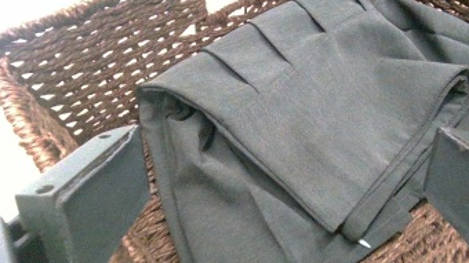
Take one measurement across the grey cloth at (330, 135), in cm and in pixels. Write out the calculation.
Physical size ≈ 22.0 cm
Edge pixels: (259, 15), (390, 235)
Size in the image = √((390 - 259)² + (235 - 15)²) = 256 px
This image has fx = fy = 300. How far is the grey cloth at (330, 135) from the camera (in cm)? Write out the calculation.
Distance = focal length × physical size / size in the image = 300 × 22.0 / 256 = 25.8 cm
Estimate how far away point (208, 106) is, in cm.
21.9
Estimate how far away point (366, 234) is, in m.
0.223
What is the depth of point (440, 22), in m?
0.271
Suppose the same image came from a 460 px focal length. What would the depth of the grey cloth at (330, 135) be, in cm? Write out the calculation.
Distance = focal length × physical size / size in the image = 460 × 22.0 / 256 = 39.5 cm
